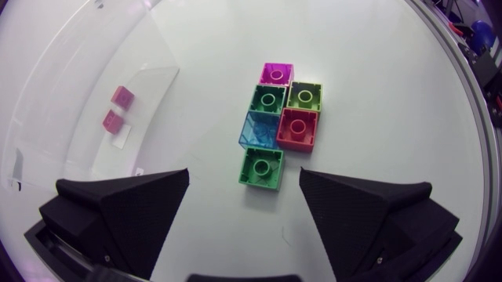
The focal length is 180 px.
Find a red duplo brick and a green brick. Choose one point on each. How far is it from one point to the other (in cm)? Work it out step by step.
Red duplo brick: pixel (295, 138), depth: about 14.8 cm
Green brick: pixel (260, 175), depth: about 13.6 cm
Difference across the image: about 4.2 cm
Depth difference = 14.8 - 13.6 = 1.2 cm
Total distance = sqrt(difference across the image^2 + depth difference^2) = sqrt(4.2^2 + 1.2^2) = 4.4 cm
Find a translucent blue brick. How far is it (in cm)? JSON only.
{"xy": [259, 132], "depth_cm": 16.2}
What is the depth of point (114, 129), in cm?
17.3
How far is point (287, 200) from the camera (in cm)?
14.3
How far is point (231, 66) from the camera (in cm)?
23.2
